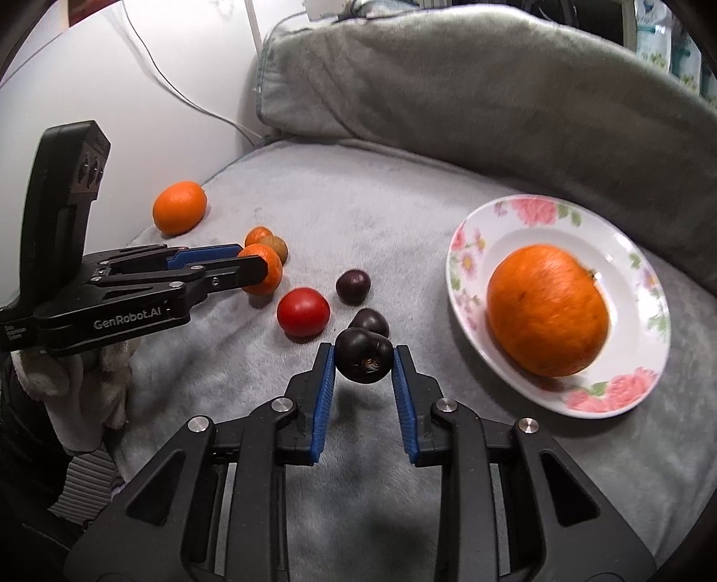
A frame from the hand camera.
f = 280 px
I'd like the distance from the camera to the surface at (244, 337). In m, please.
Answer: about 0.176 m
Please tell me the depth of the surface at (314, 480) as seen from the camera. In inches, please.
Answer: about 4.4 in
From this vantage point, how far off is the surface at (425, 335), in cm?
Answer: about 16.2 cm
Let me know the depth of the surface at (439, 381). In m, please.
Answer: about 0.140 m
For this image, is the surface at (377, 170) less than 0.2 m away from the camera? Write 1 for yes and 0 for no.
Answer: 0
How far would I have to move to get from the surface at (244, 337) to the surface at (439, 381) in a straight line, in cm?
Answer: about 12.9 cm
